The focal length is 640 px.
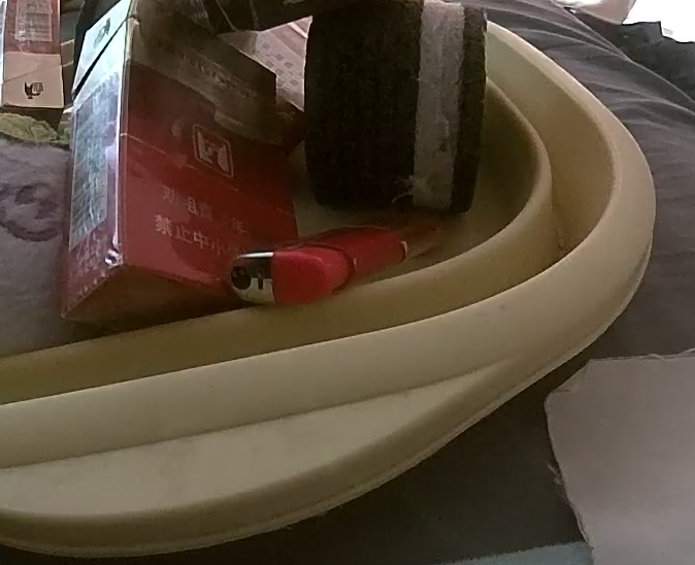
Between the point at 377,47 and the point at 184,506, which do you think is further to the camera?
the point at 377,47

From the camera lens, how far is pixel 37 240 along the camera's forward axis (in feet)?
0.403

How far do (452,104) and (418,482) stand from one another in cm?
9.7

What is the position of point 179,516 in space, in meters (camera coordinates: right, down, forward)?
(-0.023, 0.031, 0.081)

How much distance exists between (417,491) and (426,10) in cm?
12.3

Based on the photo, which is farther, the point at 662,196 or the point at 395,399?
the point at 662,196

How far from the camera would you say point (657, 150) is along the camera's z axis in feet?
0.792

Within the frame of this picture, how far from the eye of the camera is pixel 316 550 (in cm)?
11.0

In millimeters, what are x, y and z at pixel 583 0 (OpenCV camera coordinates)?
(721, -965, 1864)

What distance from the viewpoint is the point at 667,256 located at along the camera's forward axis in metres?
0.183

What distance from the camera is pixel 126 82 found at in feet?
0.423

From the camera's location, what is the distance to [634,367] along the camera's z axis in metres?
0.146

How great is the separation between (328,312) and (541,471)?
5.6 centimetres

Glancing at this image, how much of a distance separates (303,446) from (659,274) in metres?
0.134

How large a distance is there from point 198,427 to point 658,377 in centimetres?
11.1

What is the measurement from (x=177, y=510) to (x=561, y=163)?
0.132 metres

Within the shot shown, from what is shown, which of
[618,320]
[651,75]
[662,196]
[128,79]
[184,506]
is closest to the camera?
[184,506]

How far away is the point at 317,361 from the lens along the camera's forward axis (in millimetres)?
94

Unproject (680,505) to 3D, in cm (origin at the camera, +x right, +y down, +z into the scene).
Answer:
(6.9, 4.3, 11.5)

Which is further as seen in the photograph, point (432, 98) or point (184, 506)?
point (432, 98)

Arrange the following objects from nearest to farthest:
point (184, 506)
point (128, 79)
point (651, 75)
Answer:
point (184, 506) < point (128, 79) < point (651, 75)

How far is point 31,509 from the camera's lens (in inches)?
3.13

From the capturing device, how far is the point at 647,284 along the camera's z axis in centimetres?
17.2
